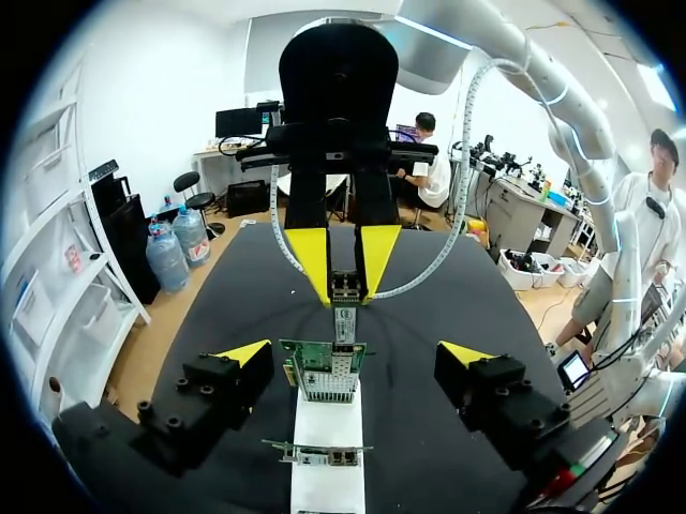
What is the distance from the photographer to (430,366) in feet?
0.970

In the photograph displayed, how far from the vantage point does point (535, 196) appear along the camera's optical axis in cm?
149.7

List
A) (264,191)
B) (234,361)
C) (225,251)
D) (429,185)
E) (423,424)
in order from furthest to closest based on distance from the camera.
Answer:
(264,191)
(429,185)
(225,251)
(423,424)
(234,361)

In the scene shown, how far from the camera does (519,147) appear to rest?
222.1 centimetres

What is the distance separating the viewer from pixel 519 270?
4.814 ft

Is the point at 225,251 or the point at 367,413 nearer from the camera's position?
the point at 367,413

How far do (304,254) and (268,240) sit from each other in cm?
42.6

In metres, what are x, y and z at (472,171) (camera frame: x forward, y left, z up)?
(2.036, -1.268, 0.963)

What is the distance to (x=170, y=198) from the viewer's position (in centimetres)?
162.0

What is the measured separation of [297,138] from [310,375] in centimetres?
19.0

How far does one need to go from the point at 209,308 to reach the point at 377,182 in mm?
360

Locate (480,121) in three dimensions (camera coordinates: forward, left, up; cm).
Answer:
(218.5, -166.7, 184.1)

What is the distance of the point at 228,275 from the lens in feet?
1.339

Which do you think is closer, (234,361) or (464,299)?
(234,361)

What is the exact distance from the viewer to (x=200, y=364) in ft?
0.209

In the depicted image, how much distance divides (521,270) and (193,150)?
3.488m

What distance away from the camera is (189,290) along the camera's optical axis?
128.6cm

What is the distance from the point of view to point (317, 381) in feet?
0.619

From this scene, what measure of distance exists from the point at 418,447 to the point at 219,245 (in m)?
2.055

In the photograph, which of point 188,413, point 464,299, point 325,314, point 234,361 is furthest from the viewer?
point 464,299

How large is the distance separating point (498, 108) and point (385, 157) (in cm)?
330.5

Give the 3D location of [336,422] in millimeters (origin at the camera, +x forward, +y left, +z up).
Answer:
(203, 19, -178)

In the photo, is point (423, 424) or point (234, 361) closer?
point (234, 361)
